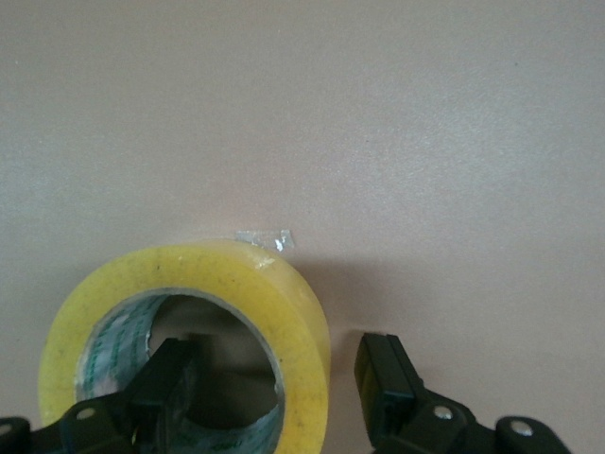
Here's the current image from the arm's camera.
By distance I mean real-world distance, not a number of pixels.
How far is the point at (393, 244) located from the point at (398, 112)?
Roughly 6.0 cm.
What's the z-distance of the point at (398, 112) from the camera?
I'd say 16.6 cm.
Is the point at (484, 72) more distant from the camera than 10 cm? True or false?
True.
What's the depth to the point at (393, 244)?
The camera is 16.7 cm from the point at (393, 244).
